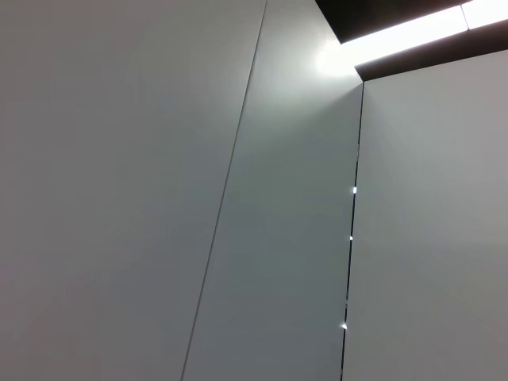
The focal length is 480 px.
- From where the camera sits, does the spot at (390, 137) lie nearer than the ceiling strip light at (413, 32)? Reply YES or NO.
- YES
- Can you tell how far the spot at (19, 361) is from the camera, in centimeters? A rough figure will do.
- About 38 cm.
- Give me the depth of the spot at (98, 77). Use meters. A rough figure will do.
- About 0.48 m from the camera.
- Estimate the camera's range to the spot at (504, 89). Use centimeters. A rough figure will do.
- 97 cm or so.
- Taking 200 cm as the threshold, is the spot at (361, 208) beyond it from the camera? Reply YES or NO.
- NO
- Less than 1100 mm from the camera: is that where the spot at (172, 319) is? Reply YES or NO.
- YES
